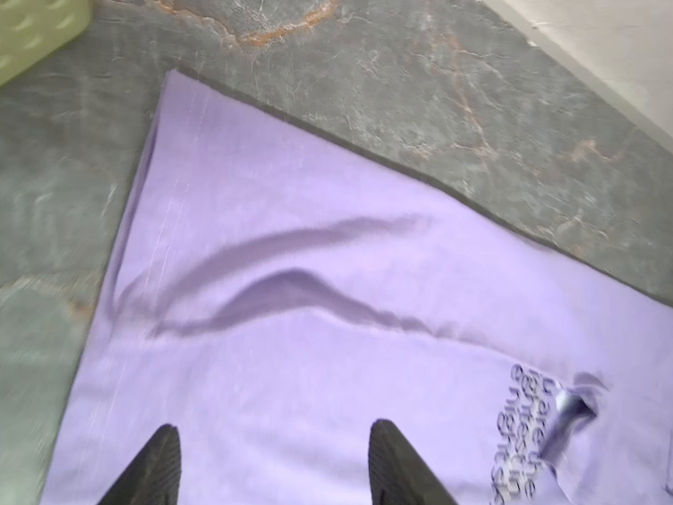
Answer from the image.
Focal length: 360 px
As the crow flies, the fabric near (291, 299) to the spot at pixel (359, 66) is 0.145 metres.
The fabric near (291, 299) appears at a camera distance of 0.213 metres.
In the real scene, the spot at pixel (608, 410) and the spot at pixel (113, 133) are separated by 0.476 metres, point to point.
Comparing how far the spot at pixel (113, 133) and the spot at pixel (459, 293) are from the camera, the nearer is the spot at pixel (113, 133).
